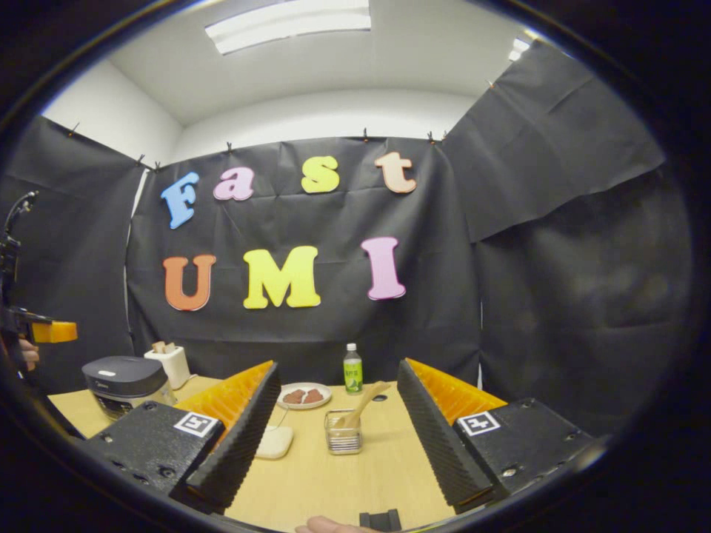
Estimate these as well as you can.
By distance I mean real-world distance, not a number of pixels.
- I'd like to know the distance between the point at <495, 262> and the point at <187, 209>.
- about 60.5 in
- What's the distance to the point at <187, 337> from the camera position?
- about 34.6 in
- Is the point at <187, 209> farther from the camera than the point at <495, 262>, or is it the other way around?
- the point at <187, 209>
